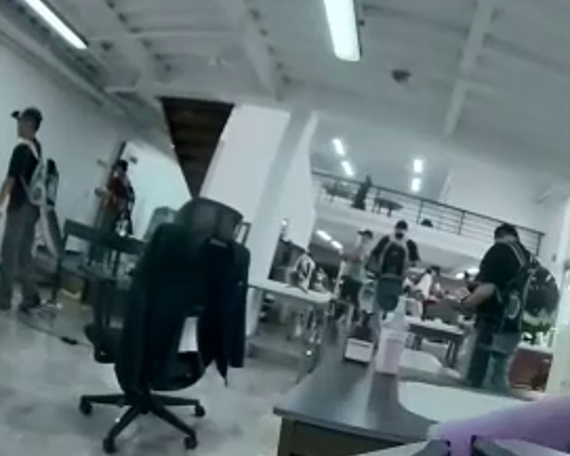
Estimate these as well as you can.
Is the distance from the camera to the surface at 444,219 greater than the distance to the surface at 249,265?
Yes.
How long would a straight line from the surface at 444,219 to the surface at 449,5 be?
Roughly 3.25 m.
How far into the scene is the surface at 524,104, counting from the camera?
About 2.16 m.
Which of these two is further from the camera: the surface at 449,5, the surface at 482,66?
It would be the surface at 482,66.
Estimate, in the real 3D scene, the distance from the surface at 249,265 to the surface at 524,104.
Around 2.52 m.
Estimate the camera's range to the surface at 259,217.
Depth: 3.34 m.
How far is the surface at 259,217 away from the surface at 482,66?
2.40 m
